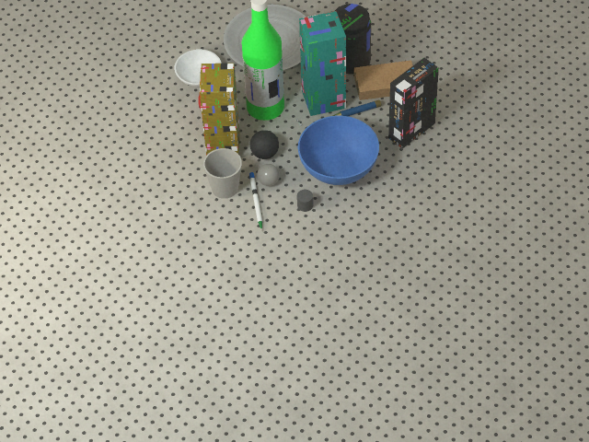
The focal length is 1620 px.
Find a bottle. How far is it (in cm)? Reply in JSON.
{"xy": [262, 65], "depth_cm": 308.7}
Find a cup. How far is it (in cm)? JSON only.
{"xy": [223, 171], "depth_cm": 311.4}
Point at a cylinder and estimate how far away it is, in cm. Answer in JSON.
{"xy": [305, 200], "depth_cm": 305.4}
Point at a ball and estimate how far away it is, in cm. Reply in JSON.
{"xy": [268, 174], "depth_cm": 308.3}
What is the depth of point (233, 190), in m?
3.083
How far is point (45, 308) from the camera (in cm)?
295.7
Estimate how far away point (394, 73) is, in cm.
324.6
